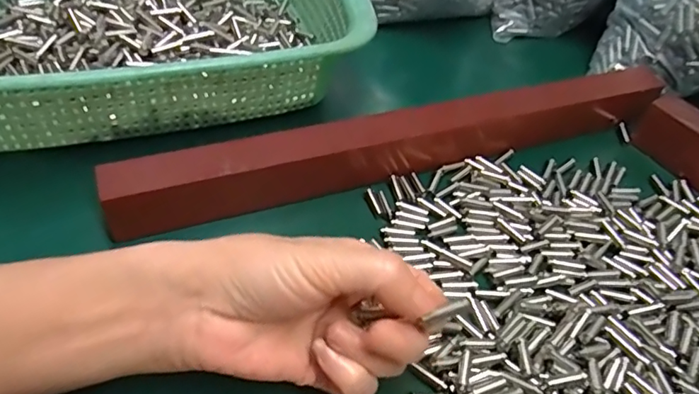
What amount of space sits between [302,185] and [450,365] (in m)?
0.14

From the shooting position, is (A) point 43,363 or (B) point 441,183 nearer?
(A) point 43,363

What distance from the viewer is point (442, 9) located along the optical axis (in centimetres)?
47.6

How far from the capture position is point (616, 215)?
1.145 ft

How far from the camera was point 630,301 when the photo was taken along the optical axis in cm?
30.8

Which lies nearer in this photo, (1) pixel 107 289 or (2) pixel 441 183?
(1) pixel 107 289

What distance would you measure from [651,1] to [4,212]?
0.49 meters

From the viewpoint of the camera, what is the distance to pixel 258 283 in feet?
0.66

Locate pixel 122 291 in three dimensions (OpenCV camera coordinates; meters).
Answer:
(-0.090, 0.038, 0.213)

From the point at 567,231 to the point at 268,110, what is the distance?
0.21 meters

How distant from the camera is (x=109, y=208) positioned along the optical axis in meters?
0.27

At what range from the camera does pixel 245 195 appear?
0.31 metres

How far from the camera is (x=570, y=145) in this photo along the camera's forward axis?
15.62 inches

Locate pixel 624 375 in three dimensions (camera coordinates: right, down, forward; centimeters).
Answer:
(14.1, 9.1, 27.4)

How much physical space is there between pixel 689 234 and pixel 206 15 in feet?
1.18

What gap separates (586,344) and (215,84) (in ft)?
0.84

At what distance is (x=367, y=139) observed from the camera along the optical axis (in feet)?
1.08

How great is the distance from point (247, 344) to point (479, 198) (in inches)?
7.47

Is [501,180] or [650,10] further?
[650,10]

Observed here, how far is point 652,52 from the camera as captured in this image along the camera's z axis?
42.0 centimetres

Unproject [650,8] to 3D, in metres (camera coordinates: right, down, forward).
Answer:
(0.234, -0.146, 0.414)

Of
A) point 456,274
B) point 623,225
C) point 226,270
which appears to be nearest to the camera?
point 226,270

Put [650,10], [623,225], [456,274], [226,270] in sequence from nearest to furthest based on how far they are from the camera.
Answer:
[226,270]
[456,274]
[623,225]
[650,10]
